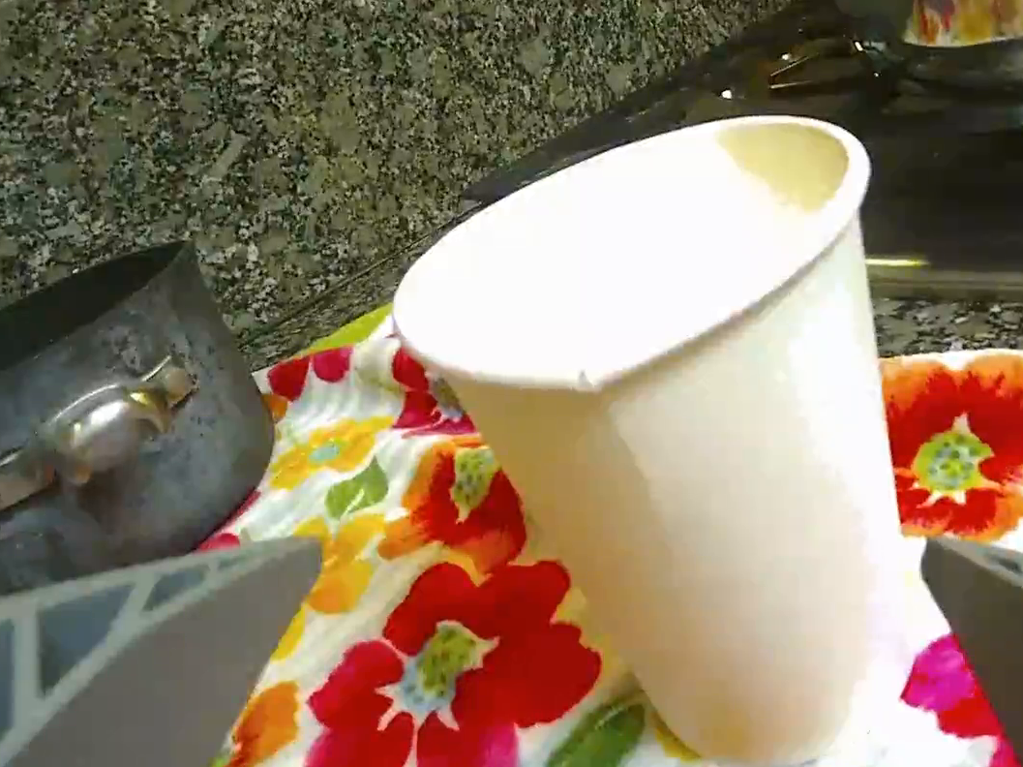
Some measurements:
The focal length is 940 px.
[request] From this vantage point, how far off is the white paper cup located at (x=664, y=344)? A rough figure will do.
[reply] 5 in.
